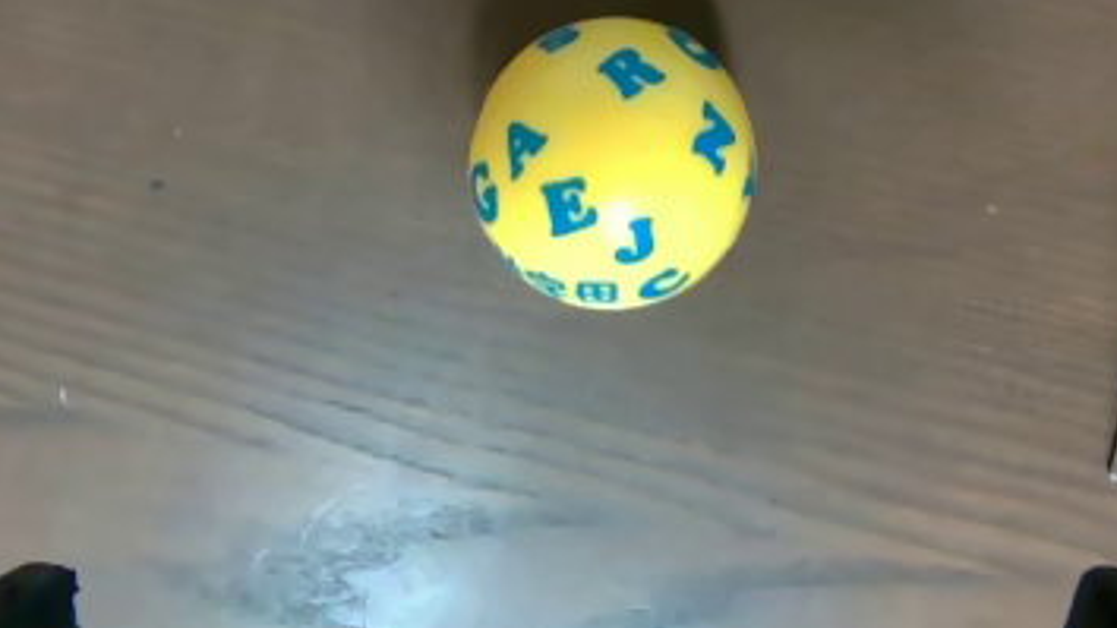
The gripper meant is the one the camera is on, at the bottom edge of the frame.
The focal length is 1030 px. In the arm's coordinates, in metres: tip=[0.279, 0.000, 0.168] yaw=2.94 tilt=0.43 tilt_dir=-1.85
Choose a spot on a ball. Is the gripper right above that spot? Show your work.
Ball: pixel (613, 165)
Where the gripper would land: (528, 365)
Offset right in the image: about 0.016 m
Offset up in the image: about 0.050 m
Image right, in the arm's axes = (cos(yaw), sin(yaw)) = (cos(2.94), sin(2.94)) = (-0.980, 0.200)
Image up, in the arm's axes = (-sin(yaw), cos(yaw)) = (-0.200, -0.980)
Move = offset right * image right + offset up * image up = 0.016 * (-0.980, 0.200) + 0.050 * (-0.200, -0.980) = (-0.026, -0.046) m
New position = tip + move = (0.279, 0.000) + (-0.026, -0.046) = (0.253, -0.046) m
Distance to move = sqrt((-0.026)^2 + (-0.046)^2) = 0.053 m
Lined up (within 0.02 m)? 0.053 >= 0.02, so no
